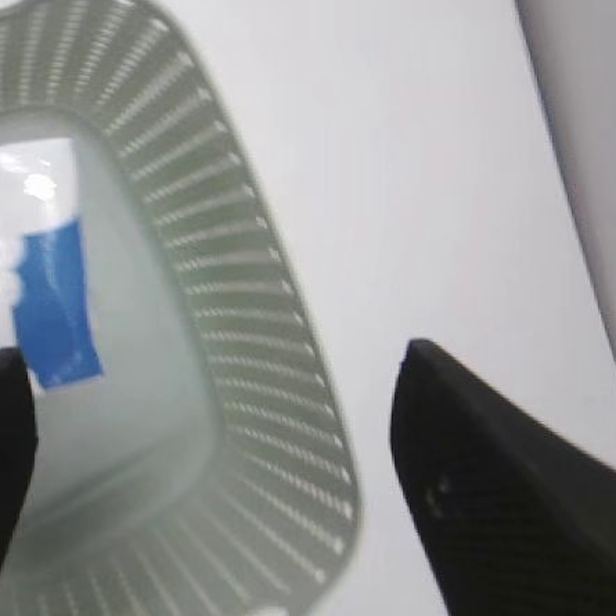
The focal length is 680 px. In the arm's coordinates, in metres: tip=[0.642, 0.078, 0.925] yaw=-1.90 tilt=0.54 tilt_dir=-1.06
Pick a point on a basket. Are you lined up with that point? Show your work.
Basket: at (193, 492)
Spot straight below the gripper: (63, 312)
Offset right in the image ≈ 0.050 m
Offset up in the image ≈ -0.076 m
Image right, in the arm's axes = (cos(yaw), sin(yaw)) = (cos(-1.90), sin(-1.90)) = (-0.323, -0.946)
Image up, in the arm's axes = (-sin(yaw), cos(yaw)) = (0.946, -0.323)
Move = offset right × image right + offset up × image up = 0.050 × (-0.323, -0.946) + (-0.076) × (0.946, -0.323) = (-0.088, -0.023) m
New position = tip + move = (0.642, 0.078) + (-0.088, -0.023) = (0.554, 0.055) m
Length of the move = √((-0.088)² + (-0.023)²) = 0.091 m
Lined up (within 0.02 m)? 0.091 ≥ 0.02, so no
